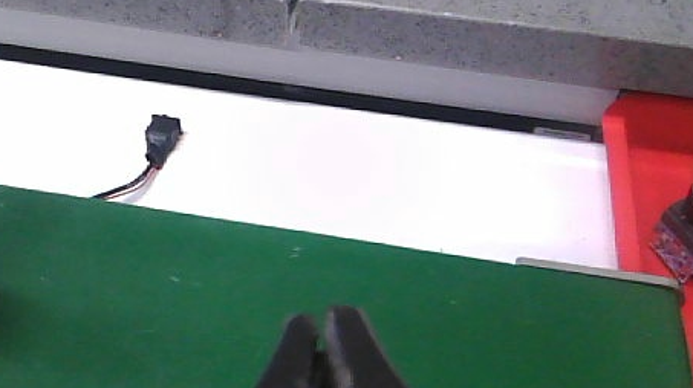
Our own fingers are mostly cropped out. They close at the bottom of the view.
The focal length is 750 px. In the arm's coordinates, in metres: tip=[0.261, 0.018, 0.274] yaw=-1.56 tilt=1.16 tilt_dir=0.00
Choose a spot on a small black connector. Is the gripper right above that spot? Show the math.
Small black connector: pixel (159, 138)
Where the gripper would land: below the picture
Error right in the picture ≈ -0.109 m
Error up in the picture ≈ 0.317 m
Picture right, in the arm's axes = (cos(yaw), sin(yaw)) = (cos(-1.56), sin(-1.56)) = (0.011, -1.000)
Picture up, in the arm's axes = (-sin(yaw), cos(yaw)) = (1.000, 0.011)
Move = error right × picture right + error up × picture up = -0.109 × (0.011, -1.000) + 0.317 × (1.000, 0.011) = (0.316, 0.112) m
Goal = tip + move = (0.261, 0.018) + (0.316, 0.112) = (0.577, 0.130) m
Length of the move = √(0.316² + 0.112²) = 0.335 m
Lined up (within 0.02 m)? 0.335 ≥ 0.02, so no
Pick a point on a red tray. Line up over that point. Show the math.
Red tray: pixel (627, 184)
Where the gripper would land: below the picture
Error right in the picture ≈ 0.185 m
Error up in the picture ≈ 0.260 m
Picture right, in the arm's axes = (cos(yaw), sin(yaw)) = (cos(-1.56), sin(-1.56)) = (0.011, -1.000)
Picture up, in the arm's axes = (-sin(yaw), cos(yaw)) = (1.000, 0.011)
Move = error right × picture right + error up × picture up = 0.185 × (0.011, -1.000) + 0.260 × (1.000, 0.011) = (0.262, -0.182) m
Goal = tip + move = (0.261, 0.018) + (0.262, -0.182) = (0.523, -0.164) m
Length of the move = √(0.262² + (-0.182)²) = 0.319 m
Lined up already (within 0.02 m)? 0.319 ≥ 0.02, so no
